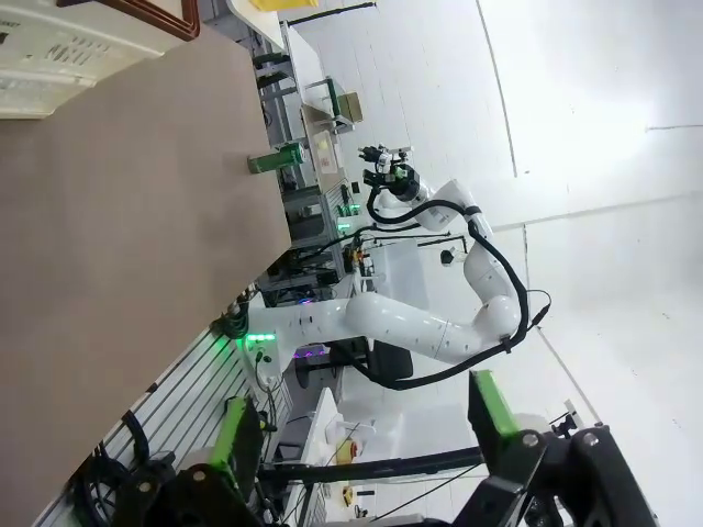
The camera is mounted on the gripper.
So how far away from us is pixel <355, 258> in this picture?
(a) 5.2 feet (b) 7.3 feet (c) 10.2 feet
c

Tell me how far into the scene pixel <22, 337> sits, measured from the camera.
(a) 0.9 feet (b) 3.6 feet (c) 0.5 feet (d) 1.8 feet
a

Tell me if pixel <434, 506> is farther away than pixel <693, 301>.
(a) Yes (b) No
b

